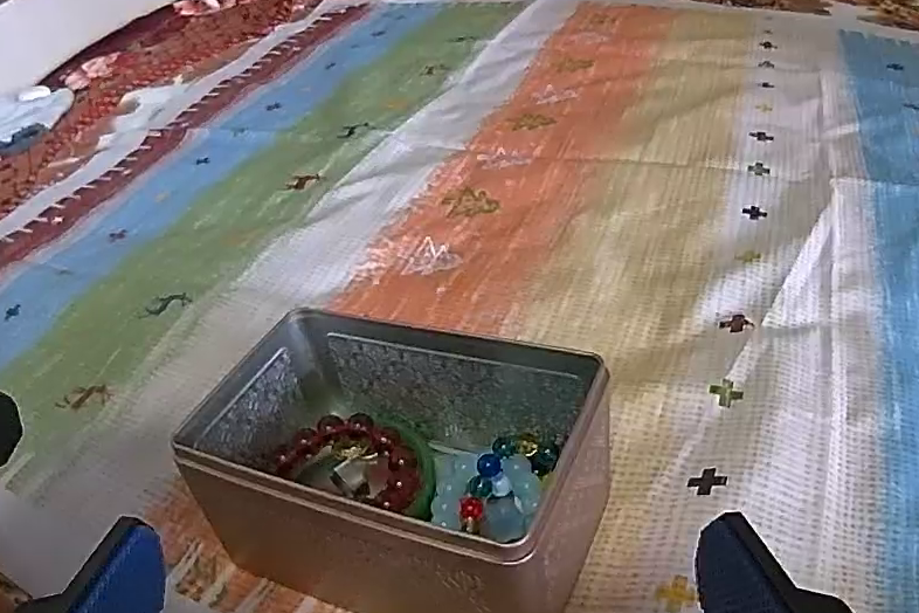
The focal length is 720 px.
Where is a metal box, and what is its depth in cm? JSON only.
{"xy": [492, 599], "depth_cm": 21.0}
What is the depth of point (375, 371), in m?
0.313
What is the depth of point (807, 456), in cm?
28.2
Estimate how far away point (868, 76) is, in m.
0.583
